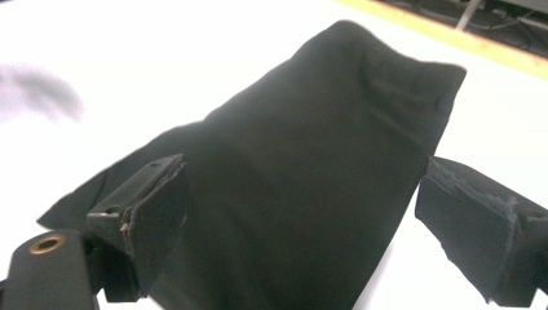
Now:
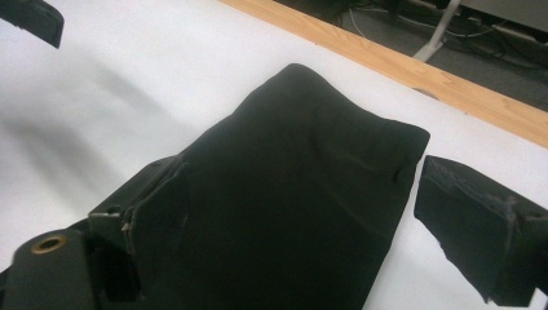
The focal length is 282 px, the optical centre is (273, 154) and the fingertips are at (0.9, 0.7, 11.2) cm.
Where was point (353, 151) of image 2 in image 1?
[397, 86]
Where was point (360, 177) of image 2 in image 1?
[405, 105]
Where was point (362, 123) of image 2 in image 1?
[404, 65]
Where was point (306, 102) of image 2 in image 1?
[354, 50]
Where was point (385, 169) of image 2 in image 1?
[427, 99]
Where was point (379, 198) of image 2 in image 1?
[422, 120]
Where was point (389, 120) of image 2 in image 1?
[429, 62]
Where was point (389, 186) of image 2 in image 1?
[432, 112]
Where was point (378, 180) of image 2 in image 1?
[421, 107]
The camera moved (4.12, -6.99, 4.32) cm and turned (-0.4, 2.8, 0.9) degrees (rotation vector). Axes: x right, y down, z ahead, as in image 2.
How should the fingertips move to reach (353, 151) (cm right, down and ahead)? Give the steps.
Same point in image 1: (397, 86)
Lens distortion: small
Without the rotation = (397, 86) rotated by (0.4, -2.8, -0.9) degrees = (380, 83)
Parallax in y = 83 - 151 = -68 px
Pixels from centre = 83 - 154 = -71 px
Depth = (focal length * move down - pixels from centre * move ahead) / parallax = (282 * (-6.99) - (-71) * 4.32) / (-68) = (-1971.18 - (-306.72)) / (-68) = -1664.46 / (-68) = 24.5 cm
Right of the camera = (x - centre x) * depth / focal length = (353 - 273) * 24.5 / 282 = 7.0 cm
Down from the camera = (y - centre y) * depth / focal length = (151 - 154) * 24.5 / 282 = -0.3 cm
Offset = (right, down, depth) - fingertips = (7.0, -0.3, 24.5) - (0.9, 0.7, 11.2) = (6.1, -1.0, 13.3) cm
Would the fingertips close on that exact spot? no
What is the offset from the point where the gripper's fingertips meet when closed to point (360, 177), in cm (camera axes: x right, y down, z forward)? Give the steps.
Same point in image 1: (405, 105)
Lens distortion: small
Without the rotation = (405, 105) rotated by (0.4, -2.8, -0.9) degrees = (388, 102)
Parallax in y = 102 - 177 = -75 px
Pixels from centre = 102 - 154 = -52 px
Depth = (focal length * move down - pixels from centre * move ahead) / parallax = (282 * (-6.99) - (-52) * 4.32) / (-75) = (-1971.18 - (-224.64)) / (-75) = -1746.54 / (-75) = 23.3 cm
Right of the camera = (x - centre x) * depth / focal length = (360 - 273) * 23.3 / 282 = 7.2 cm
Down from the camera = (y - centre y) * depth / focal length = (177 - 154) * 23.3 / 282 = 1.9 cm
Offset = (right, down, depth) - fingertips = (7.2, 1.9, 23.3) - (0.9, 0.7, 11.2) = (6.3, 1.2, 12.1) cm
Would the fingertips close on that exact spot? no
